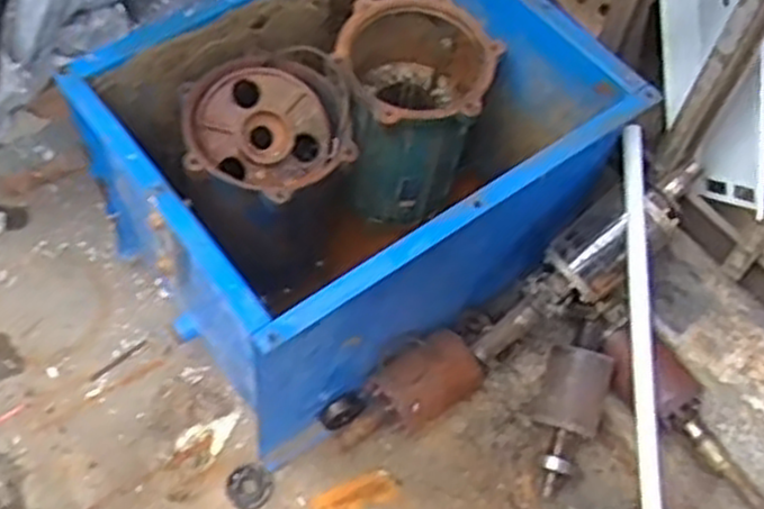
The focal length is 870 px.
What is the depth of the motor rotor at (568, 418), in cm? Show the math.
Endpoints: (593, 315), (543, 497)
Actual size ≈ 20.0 cm
Apparent size = √((593 - 543)² + (497 - 315)²) = 189 px
Distance from the camera = focal length × actual size / apparent size = 870 × 20.0 / 189 = 92.1 cm
